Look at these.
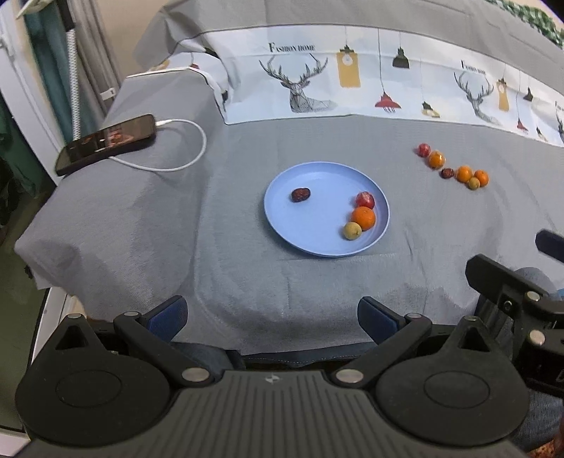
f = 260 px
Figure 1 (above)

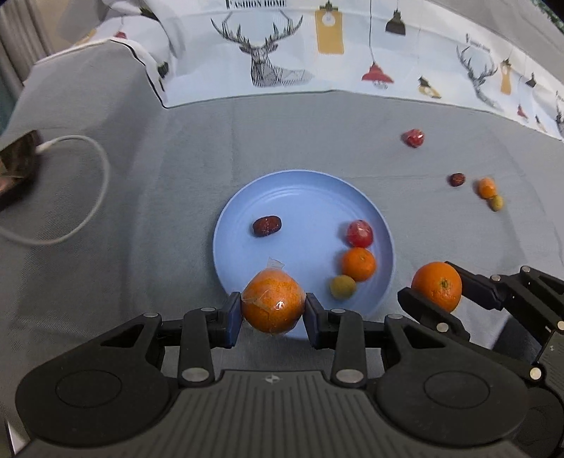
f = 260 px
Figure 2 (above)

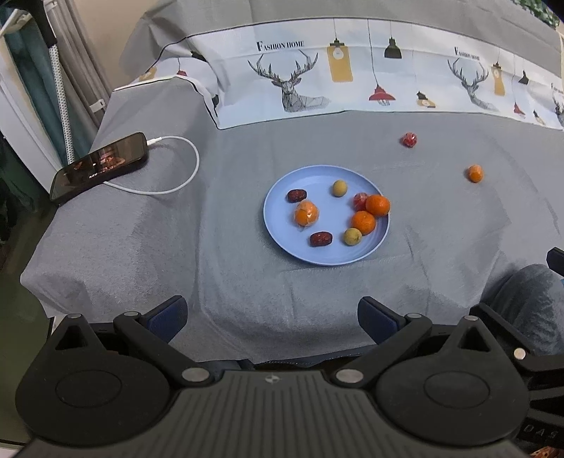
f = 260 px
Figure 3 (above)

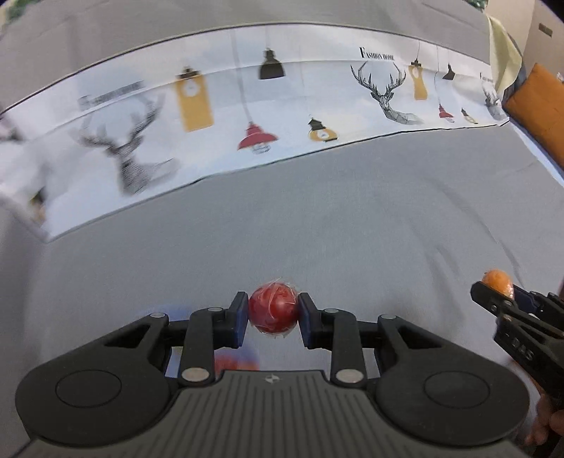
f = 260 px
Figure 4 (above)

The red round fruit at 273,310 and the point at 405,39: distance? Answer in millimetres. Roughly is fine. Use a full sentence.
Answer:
Measured in 3D, the distance from the red round fruit at 273,310 to the point at 405,39 is 752 millimeters.
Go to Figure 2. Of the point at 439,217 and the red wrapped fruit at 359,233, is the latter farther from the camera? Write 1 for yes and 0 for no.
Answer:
0
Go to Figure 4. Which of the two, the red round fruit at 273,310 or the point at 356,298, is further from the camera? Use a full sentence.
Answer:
Of the red round fruit at 273,310 and the point at 356,298, the more remote from the camera is the point at 356,298.
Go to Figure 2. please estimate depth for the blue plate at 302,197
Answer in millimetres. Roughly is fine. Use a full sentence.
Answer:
The blue plate at 302,197 appears at a camera distance of 317 millimeters.
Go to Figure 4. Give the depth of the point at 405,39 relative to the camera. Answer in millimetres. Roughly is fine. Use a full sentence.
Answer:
The distance between the lens and the point at 405,39 is 489 millimeters.
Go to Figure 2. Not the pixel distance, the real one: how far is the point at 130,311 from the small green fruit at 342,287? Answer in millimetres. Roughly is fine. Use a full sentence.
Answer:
Going straight from the point at 130,311 to the small green fruit at 342,287 covers 229 millimeters.
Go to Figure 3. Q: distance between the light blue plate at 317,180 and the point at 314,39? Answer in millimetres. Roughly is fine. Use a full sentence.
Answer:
distance from the light blue plate at 317,180 to the point at 314,39 is roughly 440 millimeters
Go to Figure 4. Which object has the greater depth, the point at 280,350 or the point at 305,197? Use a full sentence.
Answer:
For the point at 280,350 versus the point at 305,197, the deeper object is the point at 305,197.
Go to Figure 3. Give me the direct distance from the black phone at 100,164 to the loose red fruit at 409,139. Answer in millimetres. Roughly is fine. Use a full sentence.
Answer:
In the real scene, the black phone at 100,164 and the loose red fruit at 409,139 are separated by 574 millimeters, point to point.
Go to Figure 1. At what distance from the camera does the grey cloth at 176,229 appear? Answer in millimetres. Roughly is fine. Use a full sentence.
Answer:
The depth at the grey cloth at 176,229 is 323 millimeters.
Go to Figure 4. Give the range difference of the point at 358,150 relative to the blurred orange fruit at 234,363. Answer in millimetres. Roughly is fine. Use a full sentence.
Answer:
The front-to-back separation from the blurred orange fruit at 234,363 back to the point at 358,150 is 242 millimeters.
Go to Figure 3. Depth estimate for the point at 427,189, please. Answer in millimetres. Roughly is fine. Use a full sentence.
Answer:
The point at 427,189 is at a depth of 428 millimeters.
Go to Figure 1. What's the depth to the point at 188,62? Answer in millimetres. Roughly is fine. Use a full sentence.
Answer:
The camera sees the point at 188,62 at a depth of 516 millimeters.
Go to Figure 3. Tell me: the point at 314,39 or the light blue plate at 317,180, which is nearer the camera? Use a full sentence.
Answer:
Of the point at 314,39 and the light blue plate at 317,180, the camera is closer to the light blue plate at 317,180.
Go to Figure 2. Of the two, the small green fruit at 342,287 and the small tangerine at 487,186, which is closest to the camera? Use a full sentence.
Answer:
Looking at the small green fruit at 342,287 and the small tangerine at 487,186, the camera sits closer to the small green fruit.
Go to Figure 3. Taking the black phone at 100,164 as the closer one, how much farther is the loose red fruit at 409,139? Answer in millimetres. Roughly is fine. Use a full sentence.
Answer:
The depth gap between the black phone at 100,164 and the farther loose red fruit at 409,139 is 189 millimeters.
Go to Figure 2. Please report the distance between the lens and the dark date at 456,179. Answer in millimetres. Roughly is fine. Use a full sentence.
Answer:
The camera is separated from the dark date at 456,179 by 344 millimeters.
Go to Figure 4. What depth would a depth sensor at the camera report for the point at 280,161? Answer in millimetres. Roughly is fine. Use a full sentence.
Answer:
Measured from the camera, the point at 280,161 is 460 millimeters away.
